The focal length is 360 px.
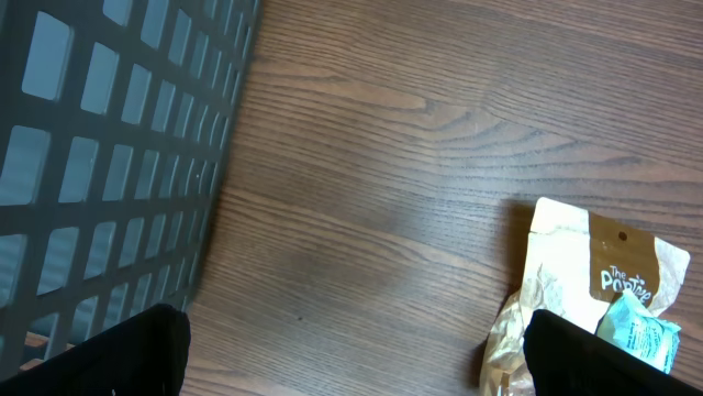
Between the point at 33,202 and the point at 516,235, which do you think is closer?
the point at 33,202

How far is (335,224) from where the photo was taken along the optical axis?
31.7 centimetres

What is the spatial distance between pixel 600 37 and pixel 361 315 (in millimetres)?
313

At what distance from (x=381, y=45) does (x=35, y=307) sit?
0.289 metres

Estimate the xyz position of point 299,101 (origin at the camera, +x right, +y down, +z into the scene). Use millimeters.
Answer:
(-47, -87, 318)

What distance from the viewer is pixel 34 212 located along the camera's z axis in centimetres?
12.3

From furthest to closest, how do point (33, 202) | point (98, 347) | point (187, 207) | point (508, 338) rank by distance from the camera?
point (508, 338) > point (187, 207) > point (33, 202) > point (98, 347)

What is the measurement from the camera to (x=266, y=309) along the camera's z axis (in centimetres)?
32.3

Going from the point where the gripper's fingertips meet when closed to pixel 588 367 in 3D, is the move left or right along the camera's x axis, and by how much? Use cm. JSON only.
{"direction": "right", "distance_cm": 4.8}

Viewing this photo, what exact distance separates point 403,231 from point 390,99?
11.6 centimetres

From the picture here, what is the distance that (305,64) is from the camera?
0.317 meters

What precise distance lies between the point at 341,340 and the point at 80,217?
0.766 ft

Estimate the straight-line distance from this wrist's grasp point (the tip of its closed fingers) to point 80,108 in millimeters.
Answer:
128

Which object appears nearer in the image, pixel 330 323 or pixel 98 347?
pixel 98 347

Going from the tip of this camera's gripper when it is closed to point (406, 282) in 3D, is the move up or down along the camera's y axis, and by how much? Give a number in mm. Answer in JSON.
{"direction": "down", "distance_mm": 39}

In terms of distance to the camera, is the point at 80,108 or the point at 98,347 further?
the point at 80,108

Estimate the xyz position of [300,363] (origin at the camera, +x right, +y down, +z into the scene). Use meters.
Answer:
(-0.047, 0.149, 0.322)

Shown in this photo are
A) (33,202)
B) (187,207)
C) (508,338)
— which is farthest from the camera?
(508,338)

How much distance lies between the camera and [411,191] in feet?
1.024

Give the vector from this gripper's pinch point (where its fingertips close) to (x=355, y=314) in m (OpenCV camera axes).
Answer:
(0.004, 0.068, 0.222)

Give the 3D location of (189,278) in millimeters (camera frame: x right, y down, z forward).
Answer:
(-132, 64, 289)

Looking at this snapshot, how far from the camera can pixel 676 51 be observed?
0.967 ft

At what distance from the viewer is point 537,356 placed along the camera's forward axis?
0.090m

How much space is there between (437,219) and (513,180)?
0.073 metres

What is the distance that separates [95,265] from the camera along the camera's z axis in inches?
6.34

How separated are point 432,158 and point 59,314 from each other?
265 mm

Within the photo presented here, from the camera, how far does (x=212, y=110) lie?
0.256 metres
